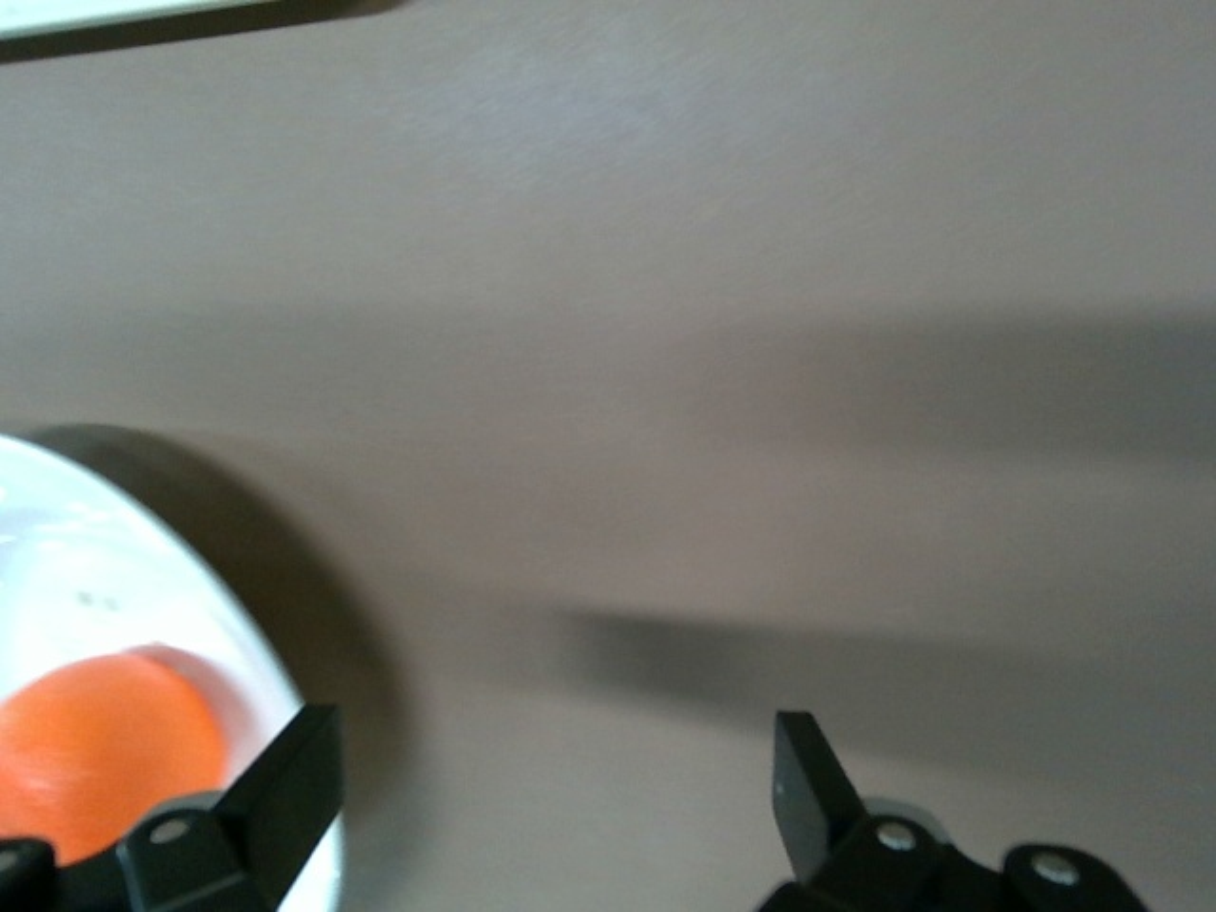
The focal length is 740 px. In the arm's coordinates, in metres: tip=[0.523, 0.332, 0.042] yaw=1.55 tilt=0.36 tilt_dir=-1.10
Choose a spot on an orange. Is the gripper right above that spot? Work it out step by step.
Orange: pixel (111, 736)
Going straight down, the gripper lands at: (625, 626)
Offset right in the image ≈ -0.150 m
Offset up in the image ≈ -0.038 m
Image right, in the arm's axes = (cos(yaw), sin(yaw)) = (cos(1.55), sin(1.55)) = (0.021, 1.000)
Image up, in the arm's axes = (-sin(yaw), cos(yaw)) = (-1.000, 0.021)
Move = offset right × image right + offset up × image up = -0.150 × (0.021, 1.000) + (-0.038) × (-1.000, 0.021) = (0.035, -0.151) m
Goal = tip + move = (0.523, 0.332) + (0.035, -0.151) = (0.558, 0.181) m
Distance to move = √(0.035² + (-0.151)²) = 0.155 m
Lined up (within 0.02 m)? 0.155 ≥ 0.02, so no
